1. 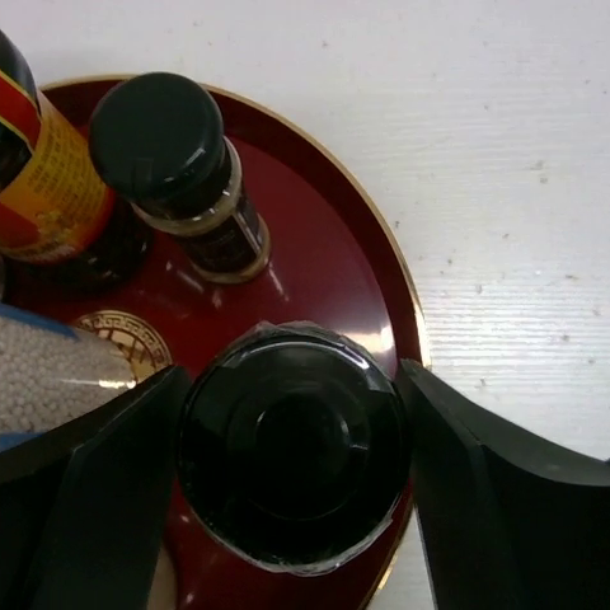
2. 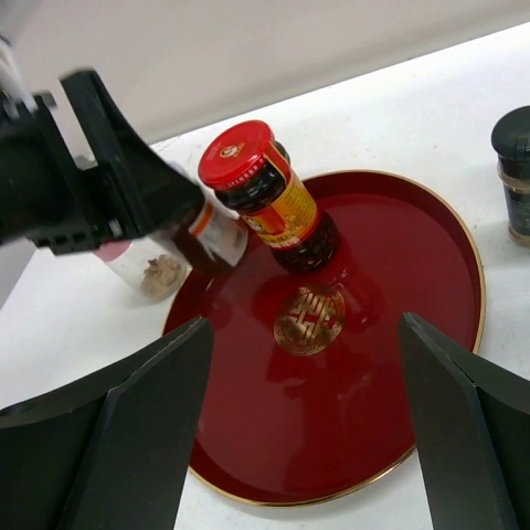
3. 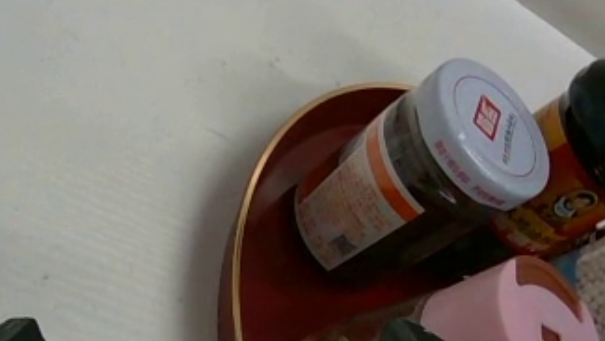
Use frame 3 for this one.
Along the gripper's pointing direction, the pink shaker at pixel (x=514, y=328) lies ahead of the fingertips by 34 millimetres.
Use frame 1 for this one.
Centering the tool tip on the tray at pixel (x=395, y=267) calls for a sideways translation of 43 millimetres to the right.
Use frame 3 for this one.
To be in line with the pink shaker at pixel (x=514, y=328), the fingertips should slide 87 millimetres to the right.
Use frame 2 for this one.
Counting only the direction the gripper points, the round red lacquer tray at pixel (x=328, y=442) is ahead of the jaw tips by 25 millimetres.
